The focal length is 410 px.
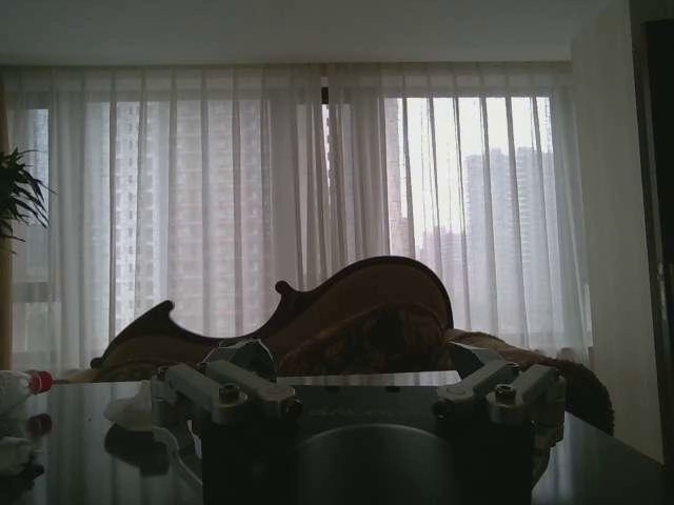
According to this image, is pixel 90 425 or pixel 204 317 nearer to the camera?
pixel 90 425

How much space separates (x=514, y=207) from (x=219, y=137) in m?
1.91

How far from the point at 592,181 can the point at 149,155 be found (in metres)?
2.50

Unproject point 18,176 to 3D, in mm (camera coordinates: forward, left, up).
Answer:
(1898, 1463, 365)

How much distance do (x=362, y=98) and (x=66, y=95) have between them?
6.073 ft

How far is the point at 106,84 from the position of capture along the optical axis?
254.5cm

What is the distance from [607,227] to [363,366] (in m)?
1.36

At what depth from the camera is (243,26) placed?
2033 mm

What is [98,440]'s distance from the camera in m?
0.46

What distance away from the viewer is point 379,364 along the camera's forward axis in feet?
5.31

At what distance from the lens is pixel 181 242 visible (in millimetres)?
2501

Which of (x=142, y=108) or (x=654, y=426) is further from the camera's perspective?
(x=142, y=108)

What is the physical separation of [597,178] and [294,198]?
1.64 m

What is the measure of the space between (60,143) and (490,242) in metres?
2.74

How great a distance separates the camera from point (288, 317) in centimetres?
194.0

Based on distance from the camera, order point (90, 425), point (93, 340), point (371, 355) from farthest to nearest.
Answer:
point (93, 340), point (371, 355), point (90, 425)

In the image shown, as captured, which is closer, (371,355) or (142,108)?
(371,355)

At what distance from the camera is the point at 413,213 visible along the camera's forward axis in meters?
2.60

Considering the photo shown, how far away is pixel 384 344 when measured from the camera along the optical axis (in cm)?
164.5

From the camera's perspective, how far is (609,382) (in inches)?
77.68

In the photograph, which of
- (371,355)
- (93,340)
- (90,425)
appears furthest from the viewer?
(93,340)

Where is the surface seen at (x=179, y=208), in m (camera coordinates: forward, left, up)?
(2.515, 0.937, 0.281)

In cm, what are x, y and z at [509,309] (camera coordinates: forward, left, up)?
(254.0, -109.4, -34.3)
